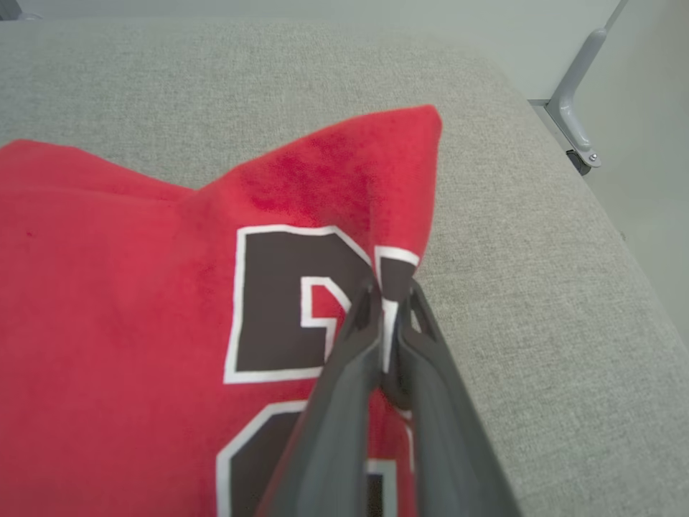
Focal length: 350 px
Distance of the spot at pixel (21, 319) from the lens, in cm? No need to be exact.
13 cm
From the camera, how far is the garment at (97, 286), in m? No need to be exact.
0.14 m
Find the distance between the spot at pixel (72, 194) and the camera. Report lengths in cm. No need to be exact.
16 cm
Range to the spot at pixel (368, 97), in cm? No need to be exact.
23 cm
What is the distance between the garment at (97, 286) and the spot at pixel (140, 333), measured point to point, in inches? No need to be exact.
1 in
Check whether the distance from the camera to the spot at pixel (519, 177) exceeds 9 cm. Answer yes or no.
yes
